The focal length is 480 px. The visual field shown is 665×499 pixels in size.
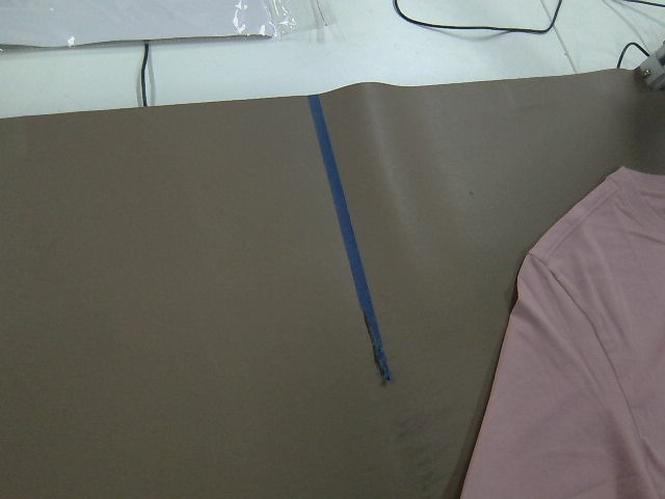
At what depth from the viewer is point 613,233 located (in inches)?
17.65

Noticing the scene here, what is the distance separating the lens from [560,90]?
497mm

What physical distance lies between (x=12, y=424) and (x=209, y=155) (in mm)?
232

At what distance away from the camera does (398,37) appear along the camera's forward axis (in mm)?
616

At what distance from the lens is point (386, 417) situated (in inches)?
13.79

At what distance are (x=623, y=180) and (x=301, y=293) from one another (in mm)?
341

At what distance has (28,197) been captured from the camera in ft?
1.161

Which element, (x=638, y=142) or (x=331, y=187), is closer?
(x=331, y=187)

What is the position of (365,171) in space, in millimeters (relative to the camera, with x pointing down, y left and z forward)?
(-70, -28, 419)

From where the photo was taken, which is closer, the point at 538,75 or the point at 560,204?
the point at 560,204

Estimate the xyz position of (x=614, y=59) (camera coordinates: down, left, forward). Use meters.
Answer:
(-0.274, -0.400, 0.684)

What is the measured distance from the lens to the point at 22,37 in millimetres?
499

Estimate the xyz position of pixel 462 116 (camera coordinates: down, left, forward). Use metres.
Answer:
(-0.129, -0.124, 0.460)

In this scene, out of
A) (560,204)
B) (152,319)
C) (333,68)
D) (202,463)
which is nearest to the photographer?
(202,463)

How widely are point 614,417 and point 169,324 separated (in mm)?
353

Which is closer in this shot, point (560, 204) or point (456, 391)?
point (456, 391)

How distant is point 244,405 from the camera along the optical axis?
33.4 centimetres

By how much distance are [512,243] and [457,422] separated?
16.2cm

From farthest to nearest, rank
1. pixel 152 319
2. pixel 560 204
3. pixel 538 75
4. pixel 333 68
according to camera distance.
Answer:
1. pixel 538 75
2. pixel 333 68
3. pixel 560 204
4. pixel 152 319

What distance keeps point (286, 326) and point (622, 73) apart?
1.509ft

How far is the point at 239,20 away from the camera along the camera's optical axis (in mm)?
568

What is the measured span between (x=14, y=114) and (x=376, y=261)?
38.2 centimetres

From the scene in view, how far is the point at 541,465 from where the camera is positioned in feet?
1.178
